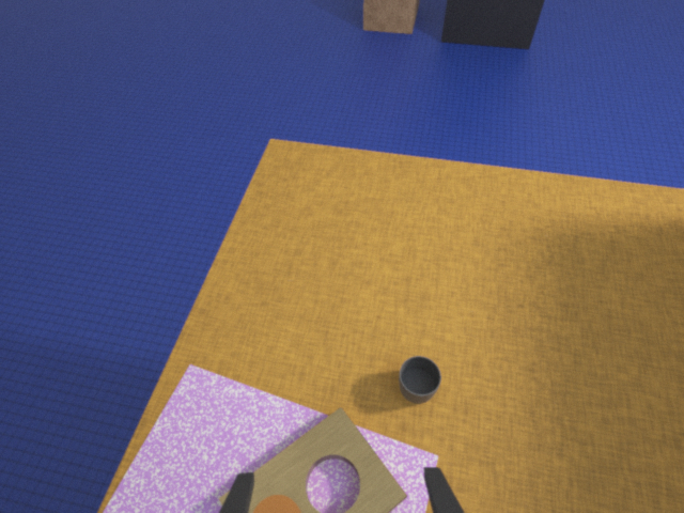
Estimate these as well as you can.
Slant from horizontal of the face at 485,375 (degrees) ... 0°
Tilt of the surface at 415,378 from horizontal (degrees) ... 0°
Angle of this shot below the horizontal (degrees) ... 54°
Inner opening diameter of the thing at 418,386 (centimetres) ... 4 cm
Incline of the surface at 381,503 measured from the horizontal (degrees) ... 0°
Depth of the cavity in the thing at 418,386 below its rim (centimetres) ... 3 cm
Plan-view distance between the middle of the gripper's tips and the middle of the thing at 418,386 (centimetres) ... 15 cm
